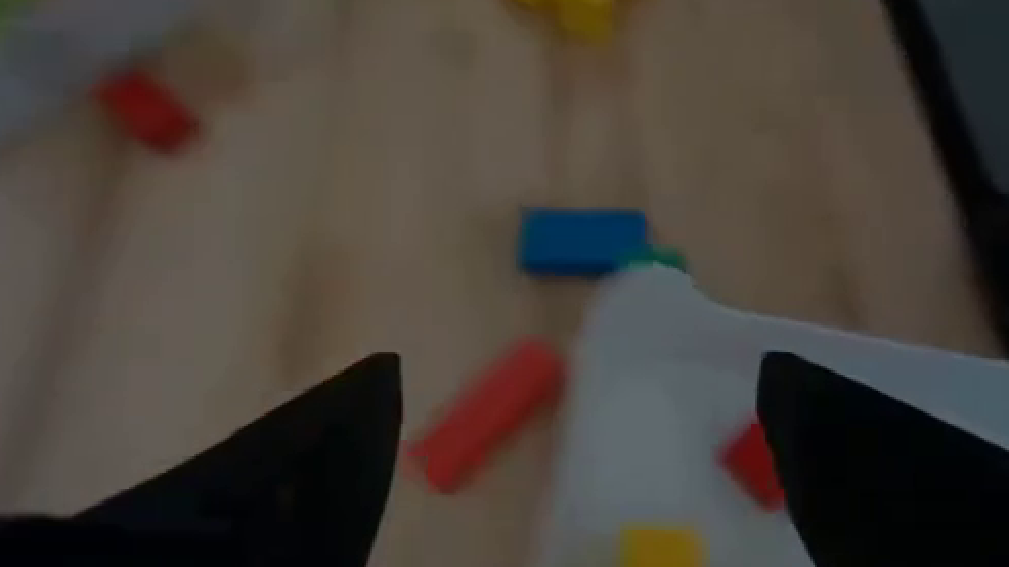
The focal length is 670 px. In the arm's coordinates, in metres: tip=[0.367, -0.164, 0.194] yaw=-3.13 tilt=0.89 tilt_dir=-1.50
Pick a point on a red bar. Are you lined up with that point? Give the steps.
Red bar: pixel (488, 410)
Where the gripper would land, going straight down: (588, 556)
Offset right in the picture ≈ -0.040 m
Offset up in the picture ≈ 0.058 m
Picture right, in the arm's axes = (cos(yaw), sin(yaw)) = (cos(-3.13), sin(-3.13)) = (-1.000, -0.012)
Picture up, in the arm's axes = (-sin(yaw), cos(yaw)) = (0.012, -1.000)
Move = offset right × picture right + offset up × picture up = -0.040 × (-1.000, -0.012) + 0.058 × (0.012, -1.000) = (0.041, -0.058) m
New position = tip + move = (0.367, -0.164) + (0.041, -0.058) = (0.408, -0.222) m
Distance to move = √(0.041² + (-0.058)²) = 0.071 m
Lined up (within 0.02 m)? 0.071 ≥ 0.02, so no
